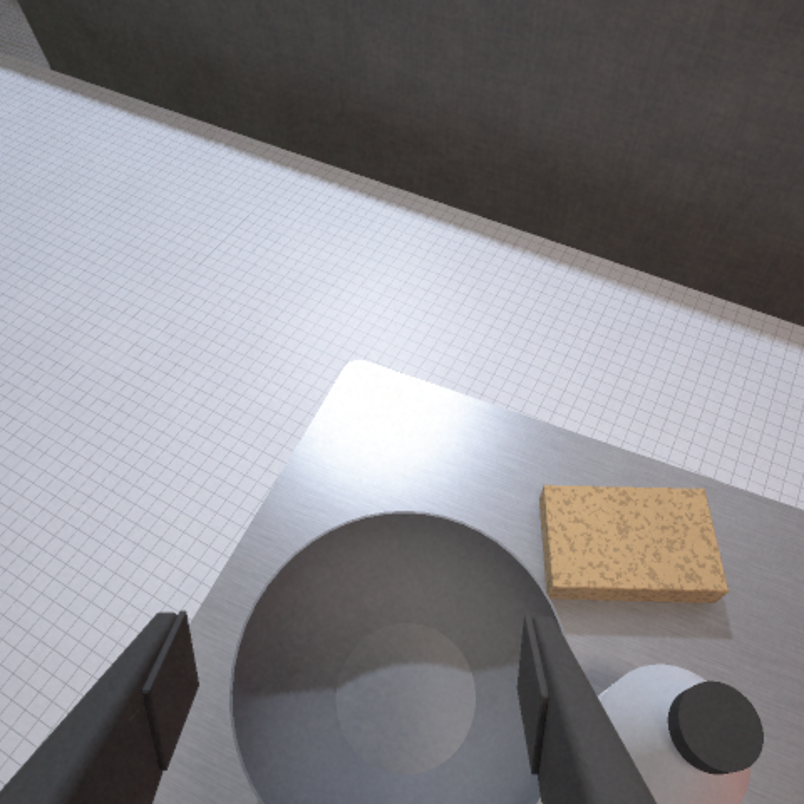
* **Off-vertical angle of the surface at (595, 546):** 90 deg
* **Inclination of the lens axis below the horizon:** 56 deg
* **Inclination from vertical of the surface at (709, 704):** 90 deg
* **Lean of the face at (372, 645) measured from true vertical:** 89 deg
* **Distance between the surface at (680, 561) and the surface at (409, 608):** 7in
